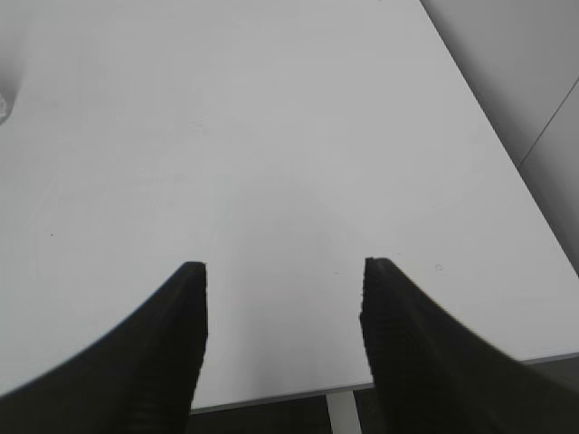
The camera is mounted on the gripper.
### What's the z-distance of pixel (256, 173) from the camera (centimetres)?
44.5 cm

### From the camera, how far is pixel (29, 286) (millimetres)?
359 mm

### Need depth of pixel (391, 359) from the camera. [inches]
3.8 in

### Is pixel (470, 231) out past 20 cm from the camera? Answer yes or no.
yes

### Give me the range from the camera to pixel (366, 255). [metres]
0.394 m

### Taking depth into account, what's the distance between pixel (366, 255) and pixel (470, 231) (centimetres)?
10.4 cm

